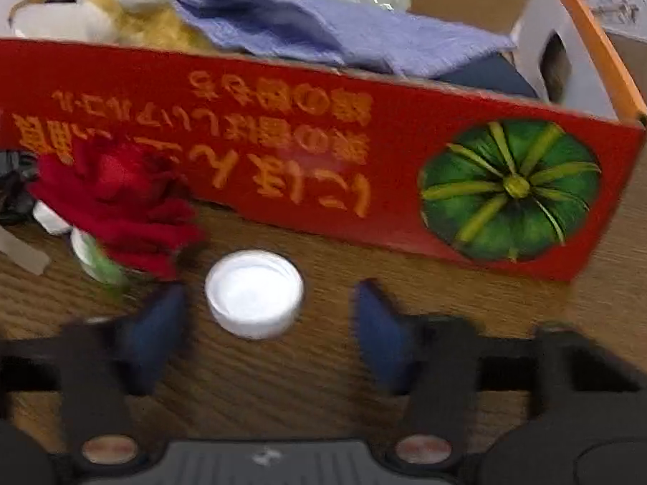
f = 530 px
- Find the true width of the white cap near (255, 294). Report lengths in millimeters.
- 31 millimetres.
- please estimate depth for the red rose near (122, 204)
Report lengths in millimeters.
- 159 millimetres.
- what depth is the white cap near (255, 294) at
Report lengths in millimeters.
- 163 millimetres.
